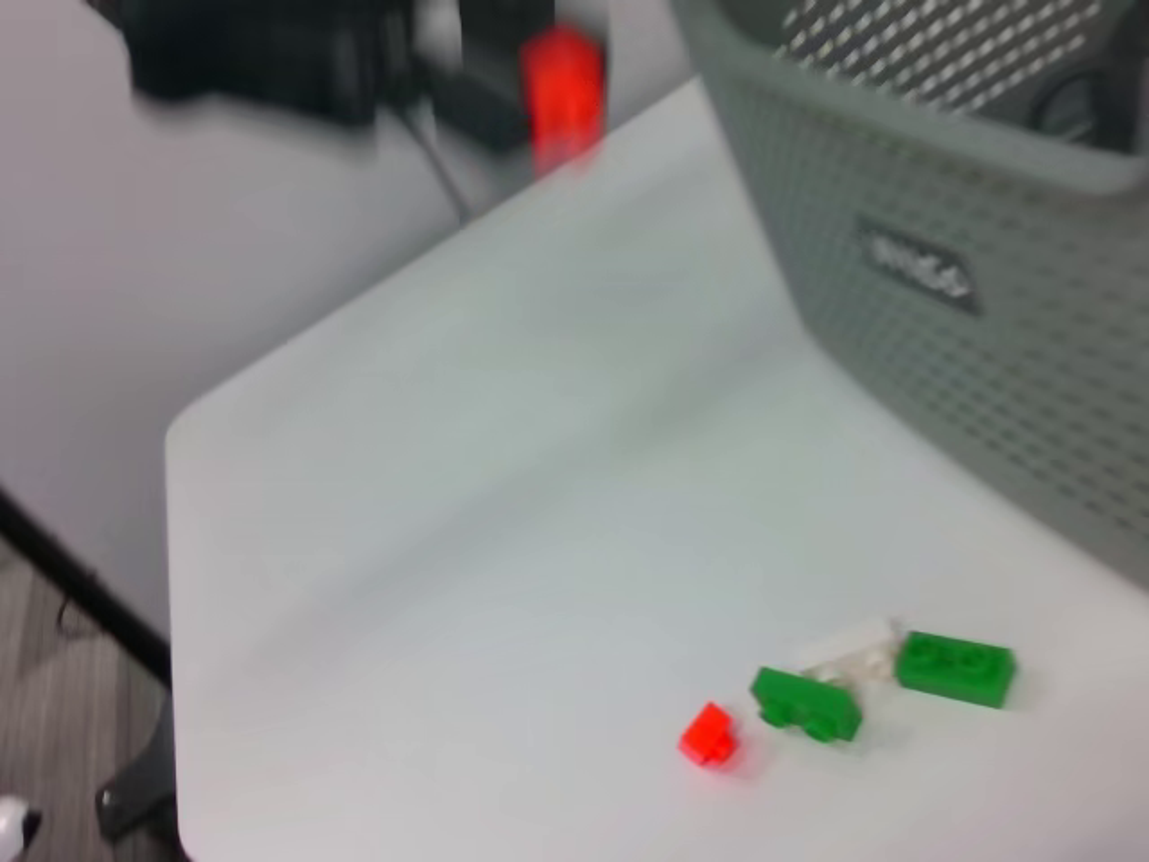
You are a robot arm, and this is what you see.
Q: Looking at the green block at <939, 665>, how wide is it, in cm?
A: It measures about 1.8cm.
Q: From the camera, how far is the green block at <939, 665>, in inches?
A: Roughly 12.9in.
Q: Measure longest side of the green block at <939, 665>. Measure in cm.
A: 3.3cm.
